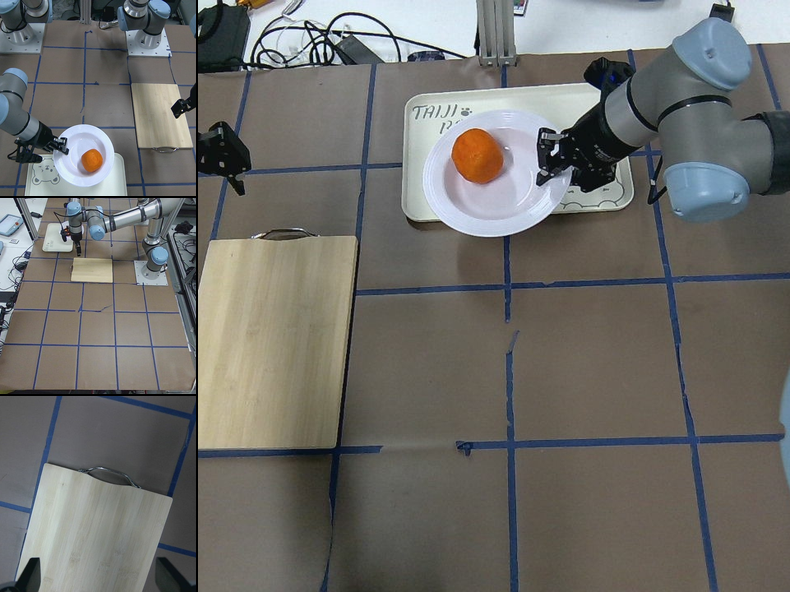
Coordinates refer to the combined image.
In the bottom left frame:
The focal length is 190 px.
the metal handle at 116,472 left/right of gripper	right
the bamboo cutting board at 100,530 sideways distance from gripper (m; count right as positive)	0.022
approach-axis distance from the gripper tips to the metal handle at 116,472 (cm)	19.8
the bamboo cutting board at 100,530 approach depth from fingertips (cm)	18.6
